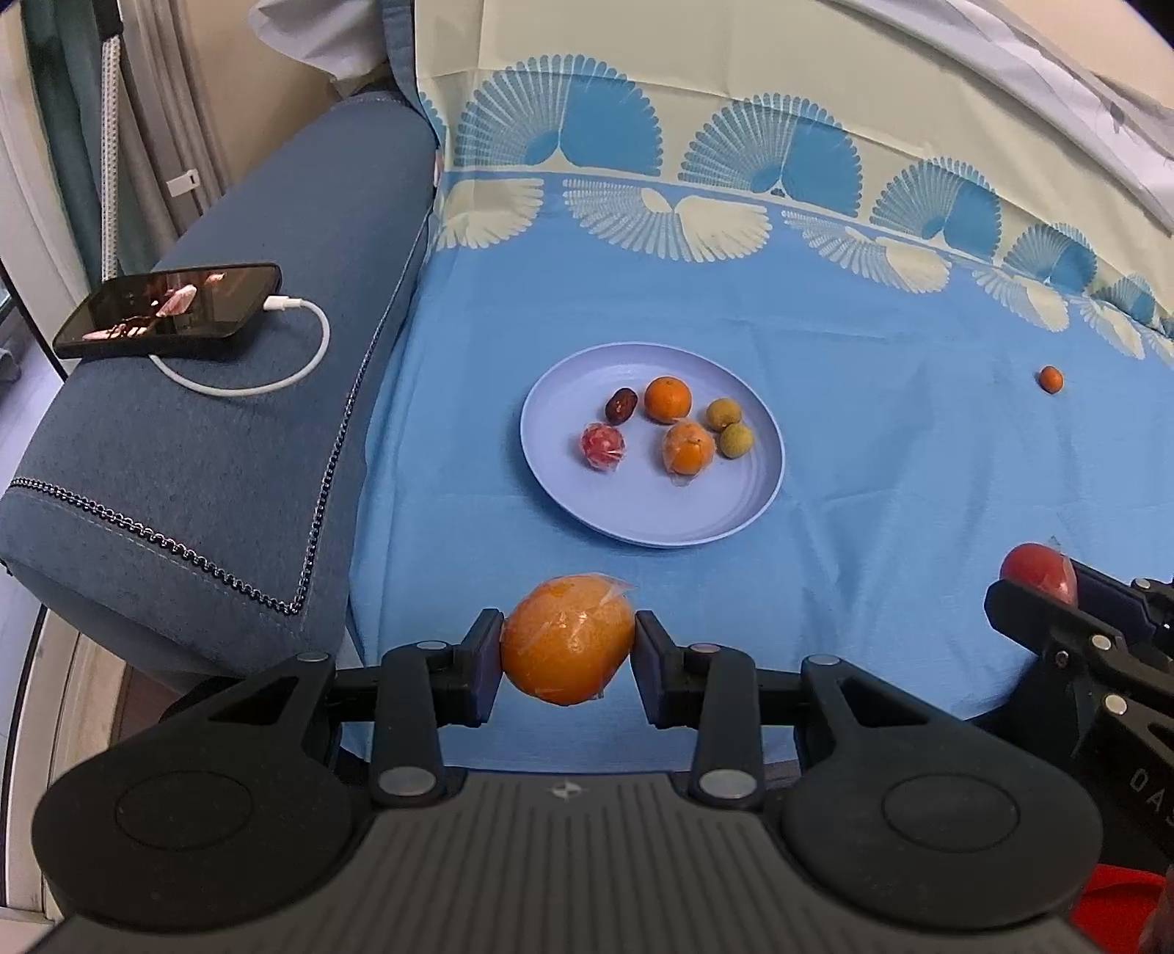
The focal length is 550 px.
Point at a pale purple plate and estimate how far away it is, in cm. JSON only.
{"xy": [637, 505], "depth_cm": 38.7}
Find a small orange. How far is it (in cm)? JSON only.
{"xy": [666, 398], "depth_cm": 41.9}
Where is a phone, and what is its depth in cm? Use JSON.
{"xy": [189, 312], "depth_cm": 24.9}
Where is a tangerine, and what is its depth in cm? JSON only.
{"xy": [569, 637], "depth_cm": 12.9}
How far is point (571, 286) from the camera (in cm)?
54.8
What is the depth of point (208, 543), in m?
0.221
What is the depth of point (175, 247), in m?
0.316
